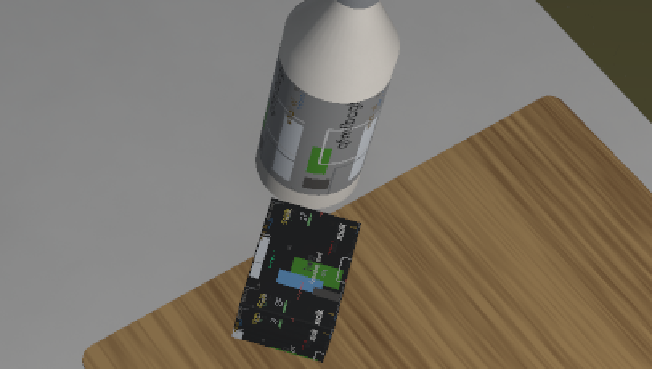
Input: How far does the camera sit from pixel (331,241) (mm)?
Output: 892 mm
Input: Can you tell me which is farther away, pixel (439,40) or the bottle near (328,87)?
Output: Pixel (439,40)
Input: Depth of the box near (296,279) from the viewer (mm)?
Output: 873 mm
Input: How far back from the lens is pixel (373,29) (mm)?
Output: 844 mm
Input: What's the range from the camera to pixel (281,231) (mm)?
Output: 890 mm
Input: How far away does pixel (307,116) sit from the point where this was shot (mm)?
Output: 881 mm
